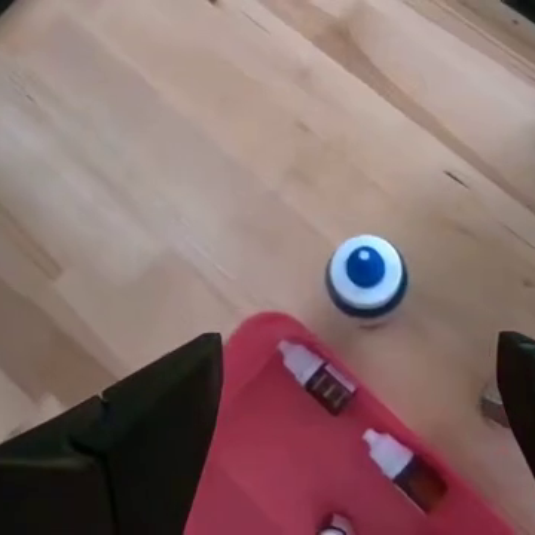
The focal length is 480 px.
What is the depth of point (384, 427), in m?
0.260
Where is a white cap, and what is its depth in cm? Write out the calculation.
Position in the image: (393, 455)
Opposite edges: (366, 431), (403, 468)
Apparent size = √((403 − 366)² + (468 − 431)²) = 52 px
Actual size ≈ 2.5 cm
Depth = focal length × actual size ÷ apparent size = 480 × 2.5 ÷ 52 = 23.1 cm
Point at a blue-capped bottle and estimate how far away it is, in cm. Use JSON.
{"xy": [366, 272], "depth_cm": 17.6}
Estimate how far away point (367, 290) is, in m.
0.179
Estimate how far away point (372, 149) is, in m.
0.289
